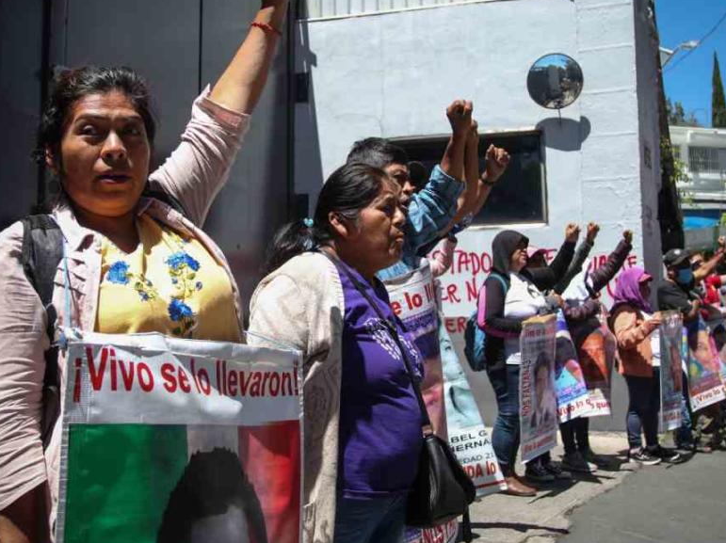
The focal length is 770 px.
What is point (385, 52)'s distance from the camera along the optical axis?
9.13 metres

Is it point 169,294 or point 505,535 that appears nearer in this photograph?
point 169,294

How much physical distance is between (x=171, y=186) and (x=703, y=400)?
6.62m

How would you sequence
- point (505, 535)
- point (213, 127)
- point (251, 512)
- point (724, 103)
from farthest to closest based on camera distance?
point (724, 103) → point (505, 535) → point (213, 127) → point (251, 512)

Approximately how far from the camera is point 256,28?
7.01 ft

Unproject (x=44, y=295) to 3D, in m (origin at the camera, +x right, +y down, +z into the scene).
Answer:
(-0.63, 0.05, 1.54)

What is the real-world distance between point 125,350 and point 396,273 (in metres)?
1.91

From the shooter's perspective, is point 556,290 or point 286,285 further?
point 556,290

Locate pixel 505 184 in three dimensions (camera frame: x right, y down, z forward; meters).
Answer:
(1.62, -0.99, 8.71)

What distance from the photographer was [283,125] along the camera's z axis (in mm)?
9286

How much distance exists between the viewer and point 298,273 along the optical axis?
7.17ft

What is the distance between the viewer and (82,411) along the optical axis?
55.8 inches

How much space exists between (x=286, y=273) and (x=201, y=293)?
1.71ft

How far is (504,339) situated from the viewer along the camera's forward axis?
559 centimetres

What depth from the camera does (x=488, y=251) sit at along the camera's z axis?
857cm

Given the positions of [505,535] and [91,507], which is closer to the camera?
[91,507]

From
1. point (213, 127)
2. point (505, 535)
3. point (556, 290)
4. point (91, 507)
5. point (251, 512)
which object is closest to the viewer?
point (91, 507)

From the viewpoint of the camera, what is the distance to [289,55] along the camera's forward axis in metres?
9.40

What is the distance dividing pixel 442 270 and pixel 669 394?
3080mm

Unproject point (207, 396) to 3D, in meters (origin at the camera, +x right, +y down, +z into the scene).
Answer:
(-0.32, 0.26, 1.58)

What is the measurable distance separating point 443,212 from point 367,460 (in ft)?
3.95

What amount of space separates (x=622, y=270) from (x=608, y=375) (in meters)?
1.71

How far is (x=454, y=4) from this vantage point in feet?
29.2
